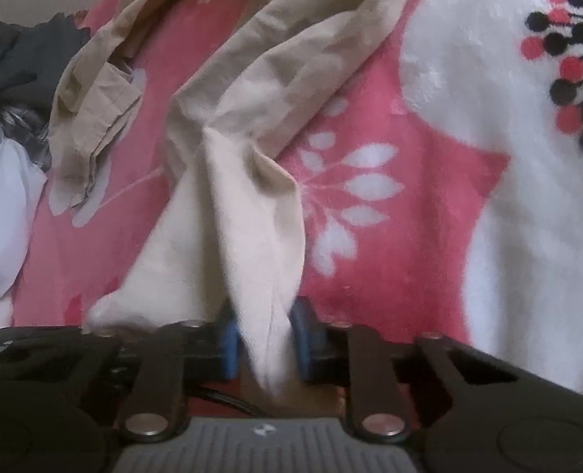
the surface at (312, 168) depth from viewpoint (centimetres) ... 17
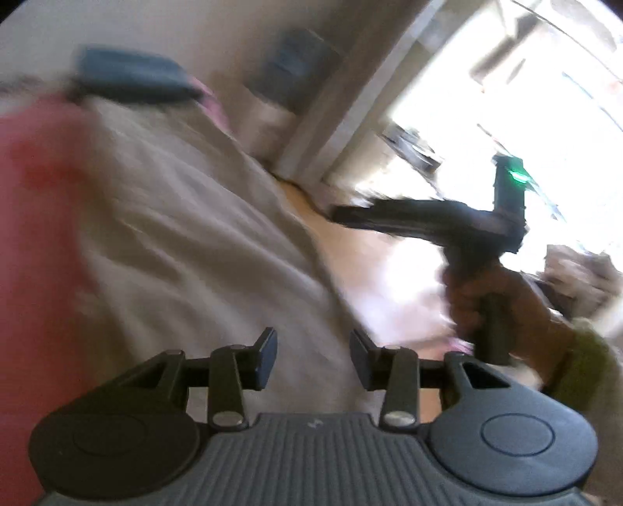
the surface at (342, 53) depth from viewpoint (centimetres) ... 112
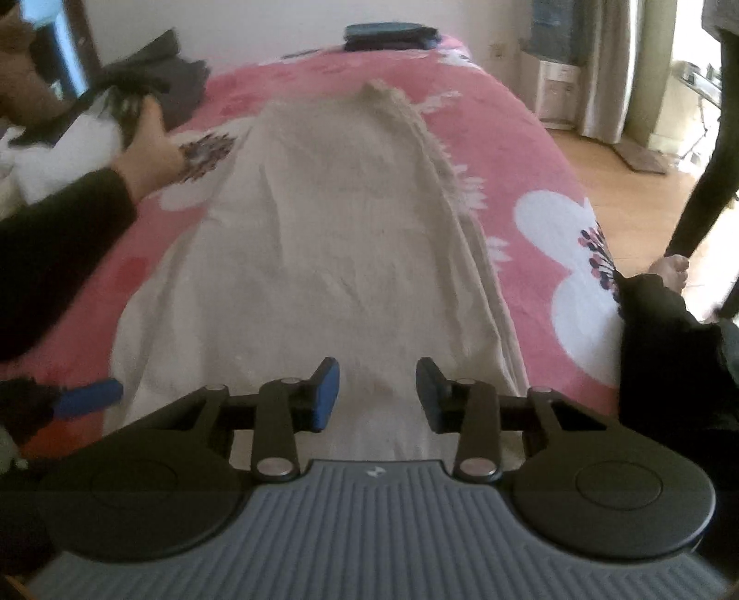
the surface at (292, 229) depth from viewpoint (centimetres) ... 25
